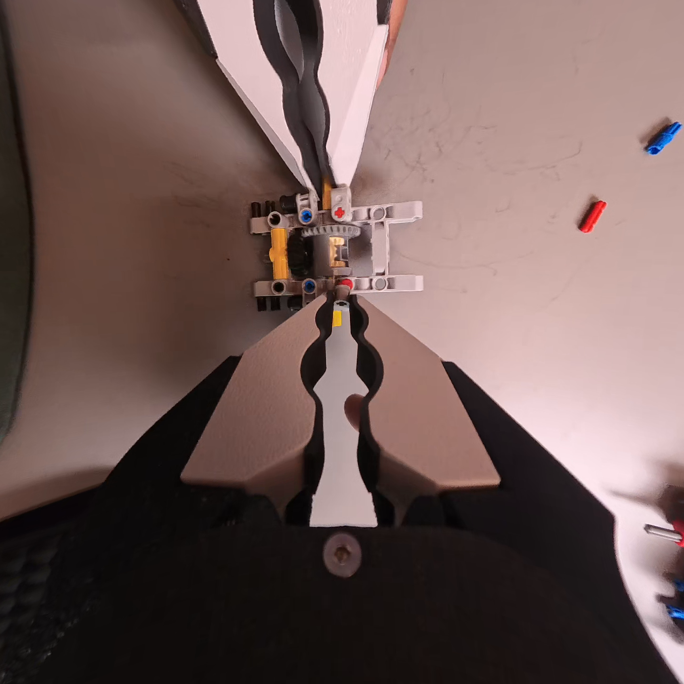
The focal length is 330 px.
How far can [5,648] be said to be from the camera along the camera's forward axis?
0.690 feet

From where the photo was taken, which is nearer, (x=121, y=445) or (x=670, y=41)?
(x=670, y=41)

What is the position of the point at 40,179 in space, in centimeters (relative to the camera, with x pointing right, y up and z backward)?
(-17.2, 9.3, -18.2)

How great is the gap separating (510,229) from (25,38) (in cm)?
28.0

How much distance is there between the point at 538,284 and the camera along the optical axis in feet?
0.547

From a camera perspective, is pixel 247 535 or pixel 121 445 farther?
pixel 121 445

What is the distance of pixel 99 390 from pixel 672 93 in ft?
1.115

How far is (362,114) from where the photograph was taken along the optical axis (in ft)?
0.402

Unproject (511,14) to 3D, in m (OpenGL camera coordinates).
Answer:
(0.081, 0.157, -0.147)

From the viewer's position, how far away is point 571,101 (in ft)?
0.495

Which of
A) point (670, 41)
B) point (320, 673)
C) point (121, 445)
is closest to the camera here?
point (320, 673)

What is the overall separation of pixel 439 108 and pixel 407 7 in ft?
0.163

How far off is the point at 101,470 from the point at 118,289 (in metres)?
0.114

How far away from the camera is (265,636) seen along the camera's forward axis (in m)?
0.044

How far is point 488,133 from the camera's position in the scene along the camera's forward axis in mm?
157

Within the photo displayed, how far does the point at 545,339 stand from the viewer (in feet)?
0.561

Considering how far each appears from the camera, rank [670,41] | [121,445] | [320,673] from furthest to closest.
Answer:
[121,445]
[670,41]
[320,673]

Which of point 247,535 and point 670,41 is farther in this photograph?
point 670,41

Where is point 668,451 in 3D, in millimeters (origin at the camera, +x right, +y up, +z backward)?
(172, -57, -174)

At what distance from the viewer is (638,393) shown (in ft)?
0.560

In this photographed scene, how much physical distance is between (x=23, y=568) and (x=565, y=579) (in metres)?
0.282

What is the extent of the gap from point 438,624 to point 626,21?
243 mm

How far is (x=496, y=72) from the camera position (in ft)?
0.498
